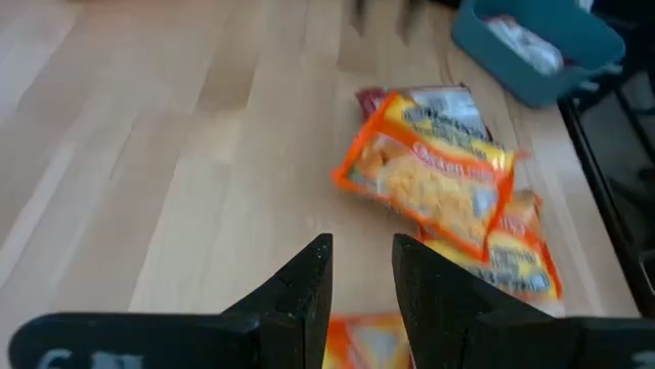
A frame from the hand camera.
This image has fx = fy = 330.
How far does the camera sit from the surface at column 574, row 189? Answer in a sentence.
The surface at column 574, row 189 sits about 0.398 metres away.
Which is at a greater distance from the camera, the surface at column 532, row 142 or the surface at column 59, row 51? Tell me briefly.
Farther: the surface at column 532, row 142
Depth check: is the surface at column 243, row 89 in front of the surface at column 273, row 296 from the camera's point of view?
no
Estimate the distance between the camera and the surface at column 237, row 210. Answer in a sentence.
It's roughly 0.287 metres from the lens.
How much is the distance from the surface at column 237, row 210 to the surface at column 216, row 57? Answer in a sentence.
It's about 0.188 metres.
